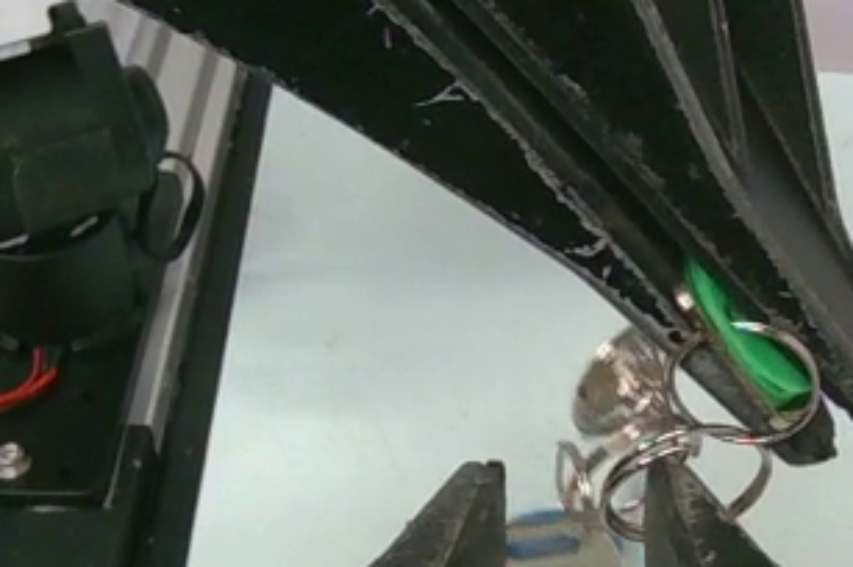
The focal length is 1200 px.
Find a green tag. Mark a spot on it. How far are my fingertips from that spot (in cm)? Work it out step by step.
Where the fingertips would meet: pixel (575, 487), depth ≈ 14.9 cm
Green tag: pixel (762, 357), depth ≈ 13.9 cm
Forward = object depth − fingertip depth = 13.9 − 14.9 = -1.0 cm
Right of the fingertips ≈ 2.2 cm
Down from the fingertips ≈ -1.6 cm
Straight-line distance = √(forward² + right² + down²) = √((-1.0)² + 2.2² + (-1.6)²) = 2.9 cm
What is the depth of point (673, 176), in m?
0.13
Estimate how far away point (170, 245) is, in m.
0.55
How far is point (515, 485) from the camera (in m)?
0.50
